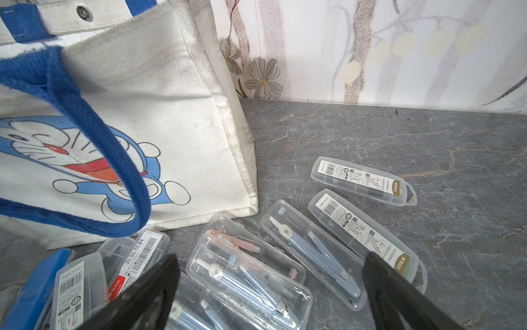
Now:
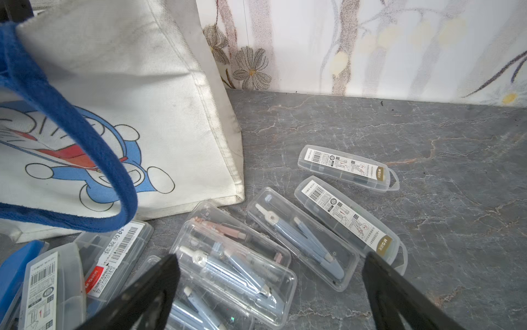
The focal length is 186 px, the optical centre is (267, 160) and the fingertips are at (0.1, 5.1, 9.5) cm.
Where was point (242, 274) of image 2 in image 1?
[257, 290]
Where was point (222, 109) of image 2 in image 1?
[238, 123]
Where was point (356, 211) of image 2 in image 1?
[371, 227]
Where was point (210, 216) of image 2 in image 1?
[225, 228]
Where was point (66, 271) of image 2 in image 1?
[91, 280]
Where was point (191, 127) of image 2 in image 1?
[210, 145]
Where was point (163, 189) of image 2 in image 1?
[179, 201]
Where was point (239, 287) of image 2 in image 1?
[255, 303]
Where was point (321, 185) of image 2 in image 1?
[335, 199]
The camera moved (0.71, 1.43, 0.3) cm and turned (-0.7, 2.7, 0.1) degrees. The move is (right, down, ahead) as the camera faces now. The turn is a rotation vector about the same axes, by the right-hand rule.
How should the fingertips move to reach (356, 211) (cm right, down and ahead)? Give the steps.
Match in image 1: (371, 227)
Lens distortion: small, but non-square pixels can throw off triangulation
Depth by eye ≈ 23.1 cm
Right of the camera ≈ 11.0 cm
Down from the camera ≈ 5.9 cm
Offset = (right, down, depth) - fingertips = (11.0, 5.9, 23.1) - (0.1, 5.1, 9.5) = (10.9, 0.8, 13.6) cm
Would the fingertips close on that exact spot? no
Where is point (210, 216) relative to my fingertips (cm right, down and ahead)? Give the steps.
Match in image 1: (225, 228)
Lens distortion: small
Without the rotation = (225, 228) rotated by (0.7, -2.7, -0.1) degrees = (216, 226)
Shift in y = 226 - 216 = 10 px
Pixels from centre = 226 - 160 = 66 px
Depth = (focal length * move down - pixels from centre * move ahead) / shift = (186 * 1.43 - 66 * 0.3) / 10 = (265.98 - 19.8) / 10 = 246.18 / 10 = 24.6 cm
Right of the camera ≈ -7.5 cm
Down from the camera ≈ 6.8 cm
Offset = (right, down, depth) - fingertips = (-7.5, 6.8, 24.6) - (0.1, 5.1, 9.5) = (-7.6, 1.7, 15.1) cm
Would the fingertips close on that exact spot? no
